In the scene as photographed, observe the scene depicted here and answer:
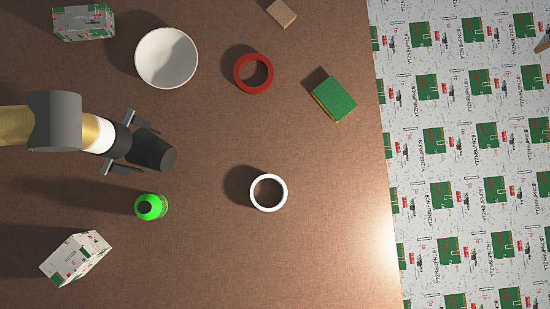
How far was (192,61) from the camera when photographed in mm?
1244

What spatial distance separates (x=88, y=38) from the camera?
124.4 centimetres

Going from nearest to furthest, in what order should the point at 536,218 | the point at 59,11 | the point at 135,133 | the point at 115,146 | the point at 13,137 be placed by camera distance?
the point at 13,137
the point at 115,146
the point at 135,133
the point at 59,11
the point at 536,218

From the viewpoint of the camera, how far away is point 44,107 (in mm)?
723

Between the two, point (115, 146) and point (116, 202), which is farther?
point (116, 202)

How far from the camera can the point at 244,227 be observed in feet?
4.038

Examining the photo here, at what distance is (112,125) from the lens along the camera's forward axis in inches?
34.04

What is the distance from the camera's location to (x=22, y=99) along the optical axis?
123.2 cm

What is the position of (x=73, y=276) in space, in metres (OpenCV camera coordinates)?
(-0.452, 0.275, 1.090)

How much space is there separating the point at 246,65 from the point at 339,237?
19.98 inches

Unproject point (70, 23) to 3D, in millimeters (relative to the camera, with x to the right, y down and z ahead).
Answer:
(-498, -319, 1179)

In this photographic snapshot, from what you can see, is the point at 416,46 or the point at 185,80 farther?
the point at 416,46

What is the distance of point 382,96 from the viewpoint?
6.805ft

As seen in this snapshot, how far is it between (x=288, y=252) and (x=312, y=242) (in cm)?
6.7

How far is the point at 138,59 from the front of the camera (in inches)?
48.18

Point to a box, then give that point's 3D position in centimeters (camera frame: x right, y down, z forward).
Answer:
(280, 13), at (1.5, -36.6, 125.9)

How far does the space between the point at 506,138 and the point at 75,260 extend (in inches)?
70.34

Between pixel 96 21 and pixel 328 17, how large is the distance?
0.590 meters

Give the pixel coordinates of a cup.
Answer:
(151, 151)
